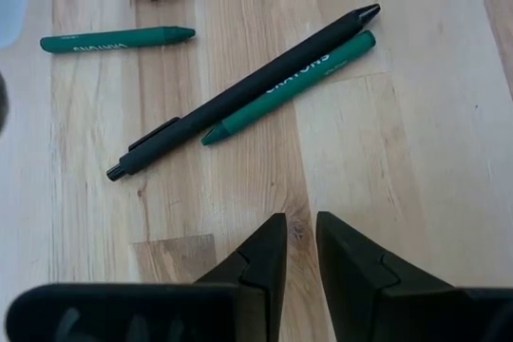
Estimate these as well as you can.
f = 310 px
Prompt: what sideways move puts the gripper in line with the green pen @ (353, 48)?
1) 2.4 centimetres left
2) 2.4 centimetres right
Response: 2

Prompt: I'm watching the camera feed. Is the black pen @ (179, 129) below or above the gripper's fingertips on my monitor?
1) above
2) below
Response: 1

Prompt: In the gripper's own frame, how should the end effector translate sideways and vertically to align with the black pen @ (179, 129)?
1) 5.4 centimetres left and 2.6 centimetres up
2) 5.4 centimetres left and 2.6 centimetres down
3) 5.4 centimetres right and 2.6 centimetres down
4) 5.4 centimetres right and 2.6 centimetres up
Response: 1

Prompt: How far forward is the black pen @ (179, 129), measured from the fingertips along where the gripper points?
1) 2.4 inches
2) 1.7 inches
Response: 2

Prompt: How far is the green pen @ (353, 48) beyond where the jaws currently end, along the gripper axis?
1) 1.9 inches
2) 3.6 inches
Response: 1

